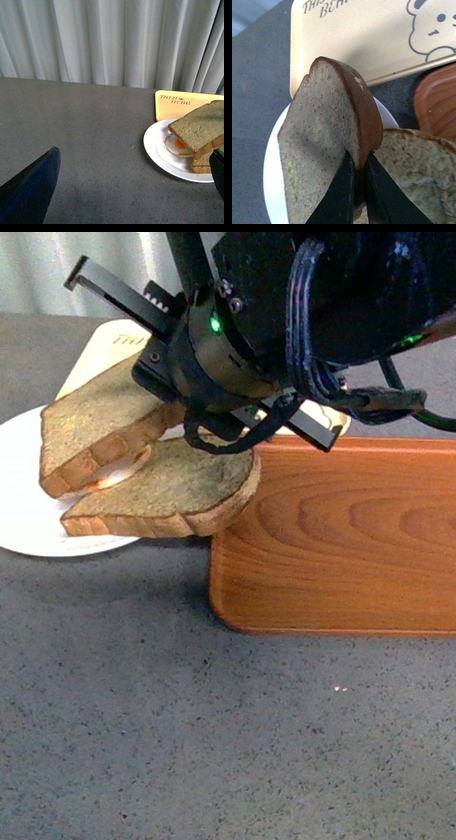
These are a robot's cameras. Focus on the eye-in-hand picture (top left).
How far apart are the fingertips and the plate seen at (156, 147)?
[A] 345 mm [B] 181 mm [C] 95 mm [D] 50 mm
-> [A]
